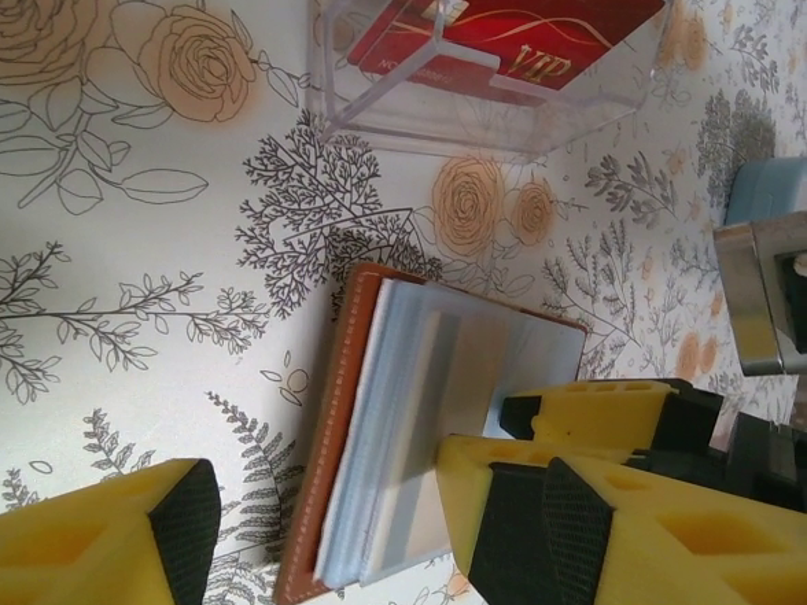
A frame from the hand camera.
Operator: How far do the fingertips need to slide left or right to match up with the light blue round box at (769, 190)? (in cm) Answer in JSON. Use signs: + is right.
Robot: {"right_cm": 26.1}
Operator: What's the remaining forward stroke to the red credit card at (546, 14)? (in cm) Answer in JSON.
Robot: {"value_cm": 10.0}
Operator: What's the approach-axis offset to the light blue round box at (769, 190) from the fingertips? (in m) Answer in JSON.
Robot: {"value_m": 0.276}
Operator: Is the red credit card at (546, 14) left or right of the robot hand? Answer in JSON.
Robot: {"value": "right"}
